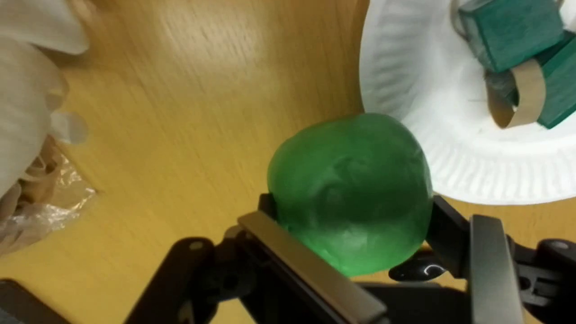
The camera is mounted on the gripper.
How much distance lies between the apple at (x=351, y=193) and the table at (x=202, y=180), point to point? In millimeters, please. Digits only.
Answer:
163
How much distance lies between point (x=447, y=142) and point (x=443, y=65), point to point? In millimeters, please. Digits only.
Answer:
55
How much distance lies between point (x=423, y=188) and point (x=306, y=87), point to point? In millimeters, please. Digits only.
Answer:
104
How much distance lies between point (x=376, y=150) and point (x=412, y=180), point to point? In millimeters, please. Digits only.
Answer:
20
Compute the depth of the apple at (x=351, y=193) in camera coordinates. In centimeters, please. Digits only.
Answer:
13.2
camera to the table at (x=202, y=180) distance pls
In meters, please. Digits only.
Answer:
0.265
